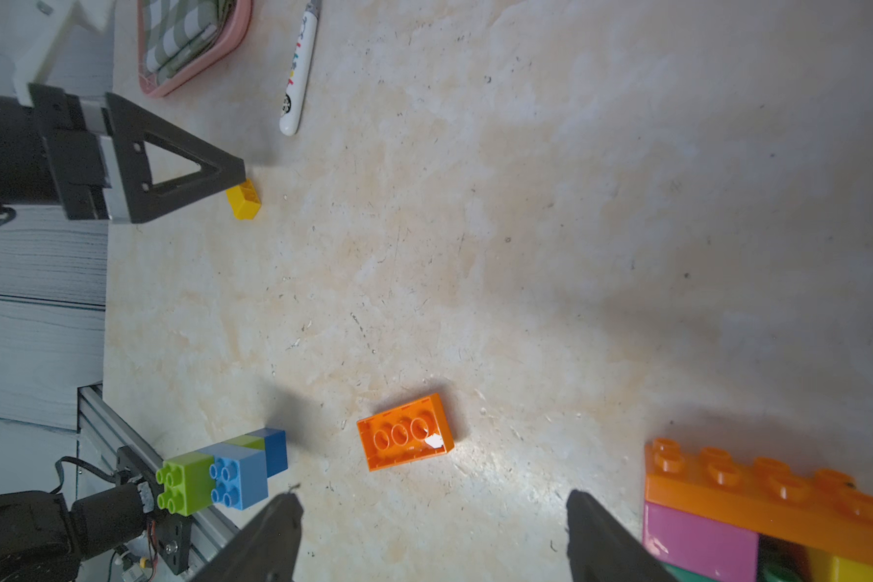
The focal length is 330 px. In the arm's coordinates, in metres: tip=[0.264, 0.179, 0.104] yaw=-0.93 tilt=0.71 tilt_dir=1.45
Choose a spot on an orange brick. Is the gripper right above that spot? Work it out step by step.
Orange brick: at (403, 438)
Spot straight below the gripper: (529, 415)
Gap right in the image ≈ -0.077 m
Gap up in the image ≈ -0.023 m
Image right, in the arm's axes = (cos(yaw), sin(yaw)) = (cos(-0.93), sin(-0.93)) = (0.598, -0.802)
Image up, in the arm's axes = (-sin(yaw), cos(yaw)) = (0.802, 0.598)
Move = gap right × image right + gap up × image up = -0.077 × (0.598, -0.802) + (-0.023) × (0.802, 0.598) = (-0.064, 0.048) m
Target = tip + move = (0.264, 0.179) + (-0.064, 0.048) = (0.200, 0.227) m
Length of the move = √((-0.064)² + 0.048²) = 0.080 m
Lined up (within 0.02 m)? 0.080 ≥ 0.02, so no
